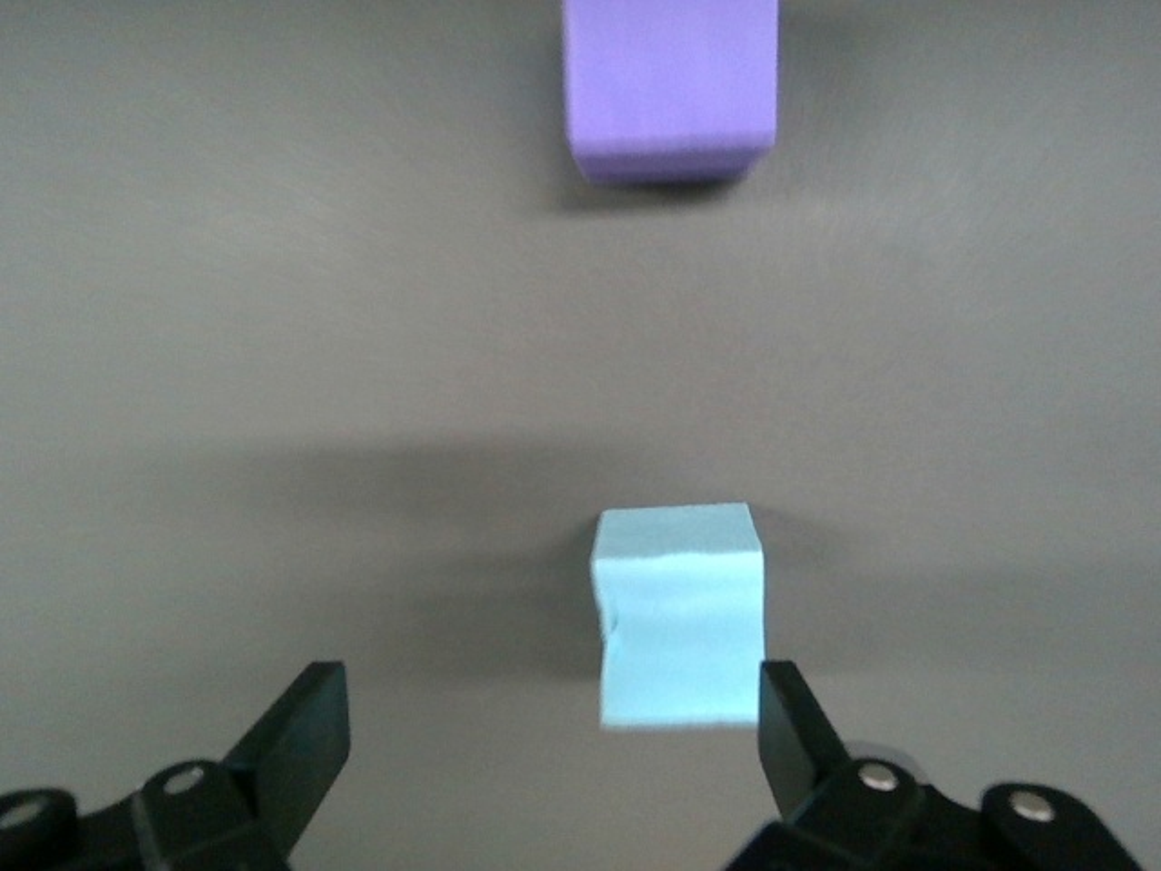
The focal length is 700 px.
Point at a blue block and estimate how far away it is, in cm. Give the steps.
Pixel: (679, 588)
Endpoints: (600, 617), (761, 613)
Apparent size = √((761 − 600)² + (617 − 613)²) = 161 px
Physical size ≈ 5.4 cm
Depth = focal length × physical size ÷ apparent size = 700 × 5.4 ÷ 161 = 23.5 cm
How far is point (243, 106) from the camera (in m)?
0.28
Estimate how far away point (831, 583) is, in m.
0.30
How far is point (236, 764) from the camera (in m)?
0.12
